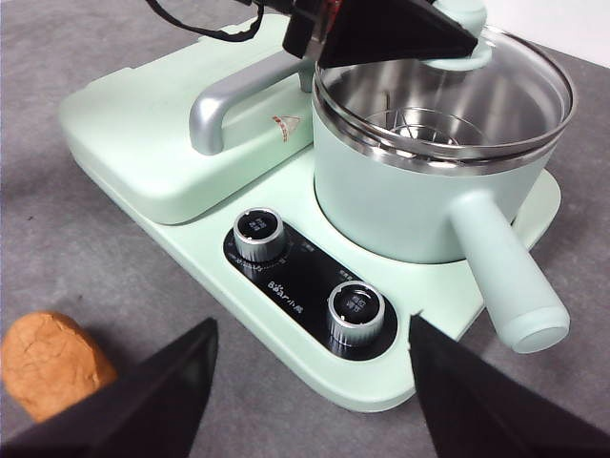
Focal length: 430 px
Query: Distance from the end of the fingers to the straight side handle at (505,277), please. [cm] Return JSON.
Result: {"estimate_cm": 12.3}
